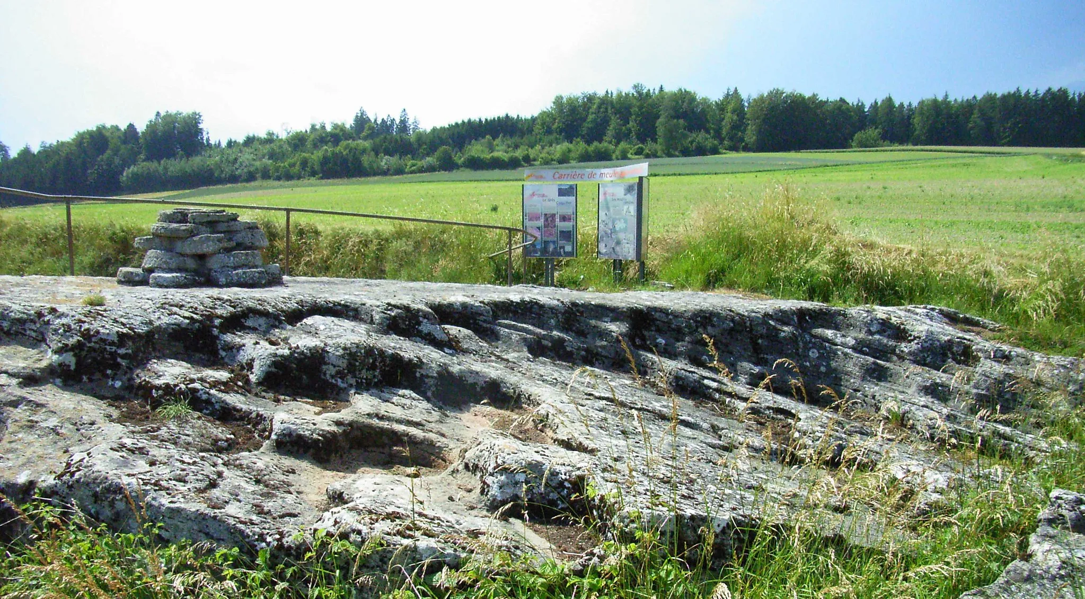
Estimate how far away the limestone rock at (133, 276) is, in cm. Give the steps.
Endpoints: (116, 275), (149, 278)
Physical size ≈ 33.2 cm
Size in pixels = sqrt((149 - 116)^2 + (278 - 275)^2) = 33 px
Focal length ≈ 670 px
Depth = focal length * physical size / size in pixels = 670 * 33.2 / 33 = 674.1 cm
